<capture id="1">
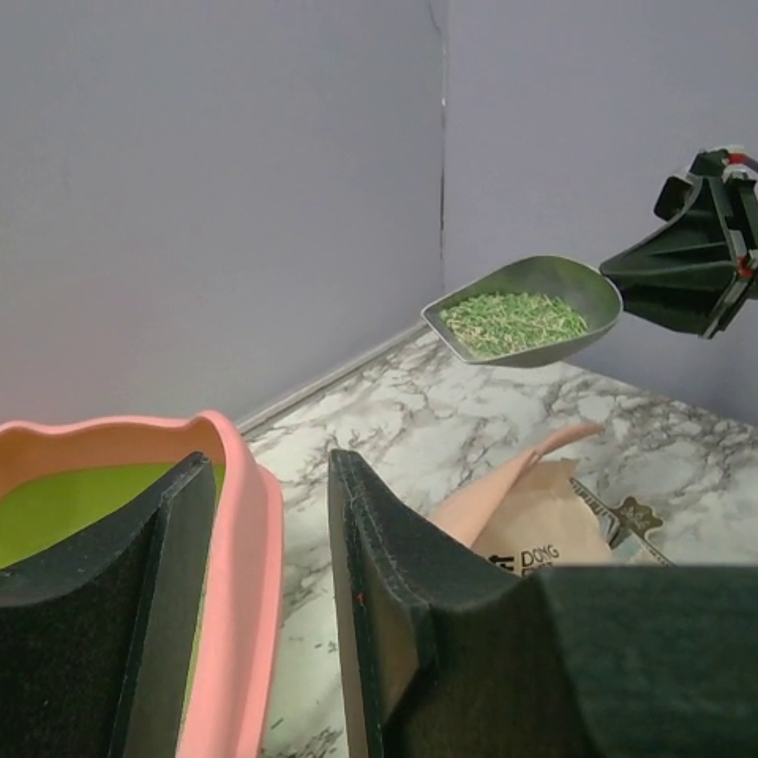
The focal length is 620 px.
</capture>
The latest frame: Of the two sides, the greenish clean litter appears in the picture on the right.
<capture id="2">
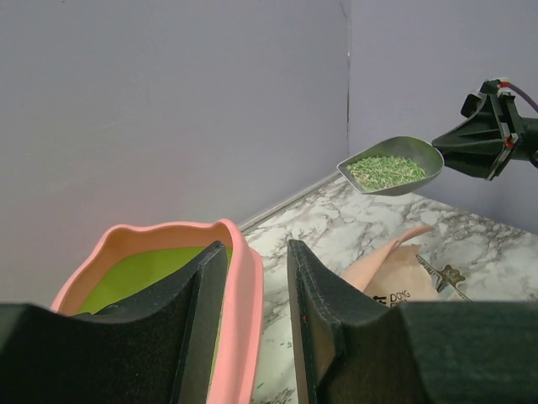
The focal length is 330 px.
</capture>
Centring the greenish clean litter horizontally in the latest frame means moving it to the left.
